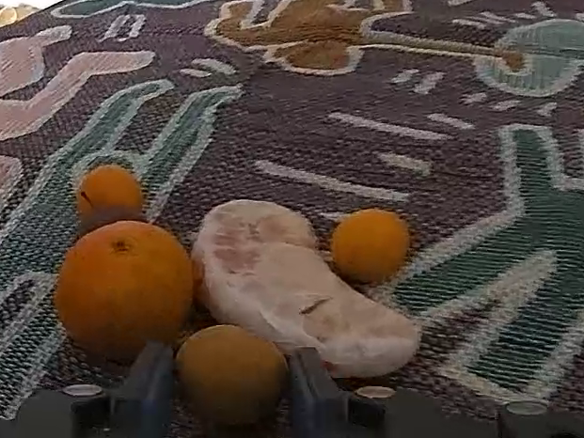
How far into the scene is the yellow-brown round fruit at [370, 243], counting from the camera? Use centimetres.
21.7 centimetres
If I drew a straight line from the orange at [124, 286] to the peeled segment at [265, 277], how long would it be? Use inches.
1.6 inches
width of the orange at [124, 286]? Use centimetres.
3.9 centimetres
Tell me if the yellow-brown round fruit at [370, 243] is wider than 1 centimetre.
Yep
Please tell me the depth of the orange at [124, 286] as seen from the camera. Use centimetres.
19.3 centimetres
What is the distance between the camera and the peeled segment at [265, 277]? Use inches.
8.1 inches
